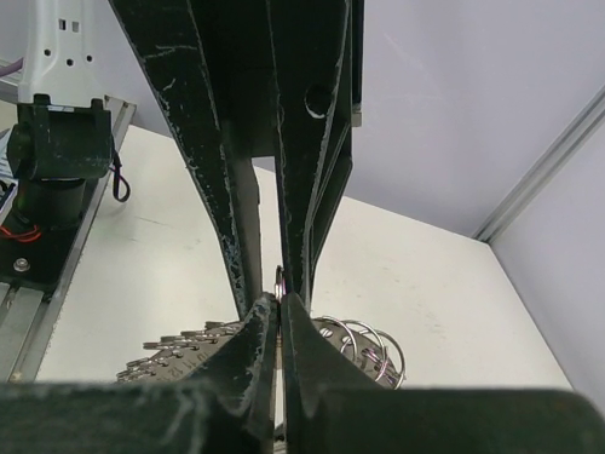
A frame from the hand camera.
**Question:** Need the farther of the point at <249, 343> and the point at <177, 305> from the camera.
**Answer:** The point at <177, 305>

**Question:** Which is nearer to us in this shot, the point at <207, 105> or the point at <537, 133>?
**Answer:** The point at <207, 105>

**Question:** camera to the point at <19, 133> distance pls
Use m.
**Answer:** Roughly 0.405 m

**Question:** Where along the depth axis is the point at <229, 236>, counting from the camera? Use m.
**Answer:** Roughly 0.152 m

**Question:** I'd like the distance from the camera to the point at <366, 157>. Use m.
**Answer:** Roughly 0.861 m

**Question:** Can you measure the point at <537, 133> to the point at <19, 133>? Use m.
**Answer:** Roughly 0.820 m

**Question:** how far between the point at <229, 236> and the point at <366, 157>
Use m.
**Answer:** Roughly 0.733 m

